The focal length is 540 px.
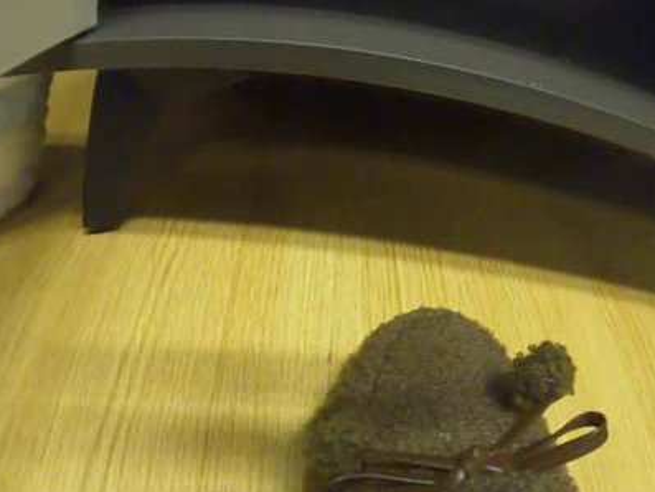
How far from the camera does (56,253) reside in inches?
10.80

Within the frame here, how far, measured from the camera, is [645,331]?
297 millimetres

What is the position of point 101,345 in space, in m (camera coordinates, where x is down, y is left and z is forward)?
(0.047, 0.106, 0.227)

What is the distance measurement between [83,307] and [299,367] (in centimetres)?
11.5

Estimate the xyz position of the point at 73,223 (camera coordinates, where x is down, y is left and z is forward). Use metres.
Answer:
(-0.024, 0.152, 0.297)

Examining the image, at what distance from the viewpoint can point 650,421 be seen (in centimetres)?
23.6

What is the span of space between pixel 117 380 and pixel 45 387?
0.035 meters

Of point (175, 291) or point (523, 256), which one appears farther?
point (523, 256)

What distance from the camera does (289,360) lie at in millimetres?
235

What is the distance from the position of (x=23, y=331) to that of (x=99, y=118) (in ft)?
0.424

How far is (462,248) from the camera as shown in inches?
12.78

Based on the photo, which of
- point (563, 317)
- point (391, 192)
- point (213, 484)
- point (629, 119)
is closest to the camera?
point (213, 484)

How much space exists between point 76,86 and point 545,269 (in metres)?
0.464

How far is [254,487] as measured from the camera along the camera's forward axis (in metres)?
0.181

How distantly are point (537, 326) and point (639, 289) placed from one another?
119 mm

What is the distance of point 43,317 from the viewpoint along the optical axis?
23.6 cm

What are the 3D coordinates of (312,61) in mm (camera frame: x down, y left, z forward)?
(-90, 7, 213)

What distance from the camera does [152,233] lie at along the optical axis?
295mm

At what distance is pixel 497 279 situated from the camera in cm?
30.5

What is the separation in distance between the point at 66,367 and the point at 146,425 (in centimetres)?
5.3

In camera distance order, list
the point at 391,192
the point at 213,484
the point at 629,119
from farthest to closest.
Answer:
1. the point at 391,192
2. the point at 629,119
3. the point at 213,484

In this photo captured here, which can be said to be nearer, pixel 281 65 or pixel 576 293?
pixel 281 65

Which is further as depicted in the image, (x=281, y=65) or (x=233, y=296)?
(x=233, y=296)
